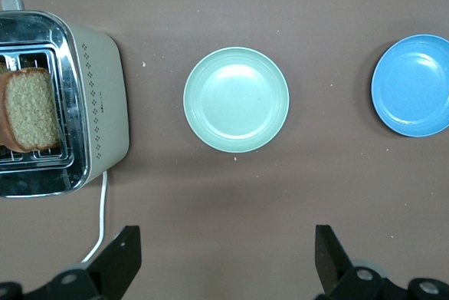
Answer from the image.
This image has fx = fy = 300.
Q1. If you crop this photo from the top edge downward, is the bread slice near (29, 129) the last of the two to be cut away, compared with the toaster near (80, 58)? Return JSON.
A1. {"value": "yes"}

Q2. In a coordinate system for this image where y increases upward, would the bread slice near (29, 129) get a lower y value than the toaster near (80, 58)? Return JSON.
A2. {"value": "yes"}

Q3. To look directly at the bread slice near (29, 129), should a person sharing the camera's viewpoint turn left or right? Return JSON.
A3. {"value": "left"}

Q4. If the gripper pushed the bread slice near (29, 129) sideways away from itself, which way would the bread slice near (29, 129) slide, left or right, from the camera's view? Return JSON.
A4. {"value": "left"}

